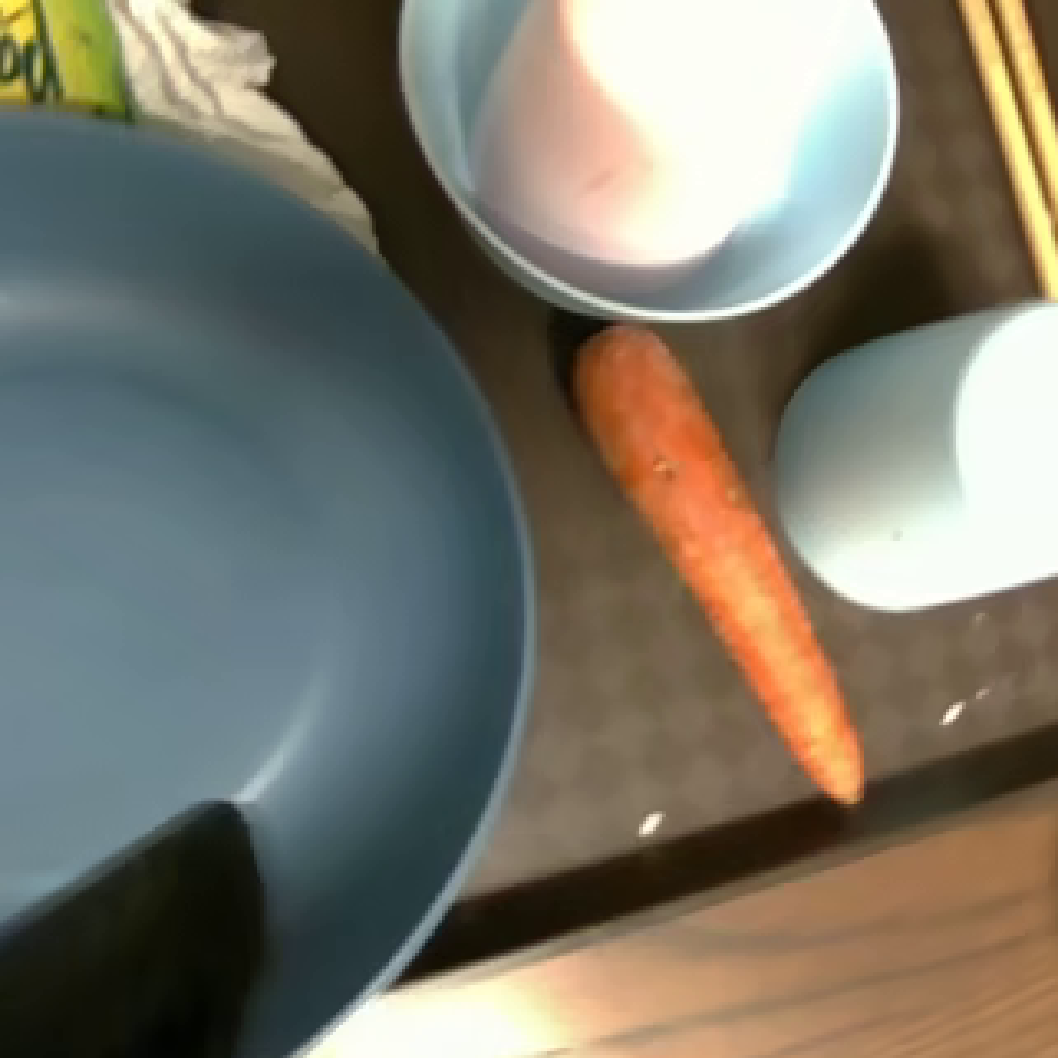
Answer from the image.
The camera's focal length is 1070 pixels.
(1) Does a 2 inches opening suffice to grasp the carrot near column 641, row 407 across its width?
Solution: yes
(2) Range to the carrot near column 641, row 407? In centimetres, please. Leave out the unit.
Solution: 26
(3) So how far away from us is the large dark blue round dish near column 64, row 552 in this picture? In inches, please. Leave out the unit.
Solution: 10
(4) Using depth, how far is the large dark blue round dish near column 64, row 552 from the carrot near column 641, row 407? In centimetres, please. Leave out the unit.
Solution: 14
